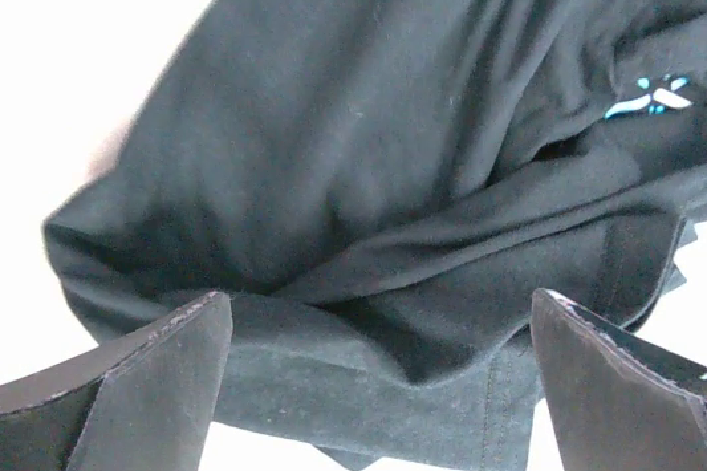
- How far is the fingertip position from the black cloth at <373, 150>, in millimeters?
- 80 millimeters
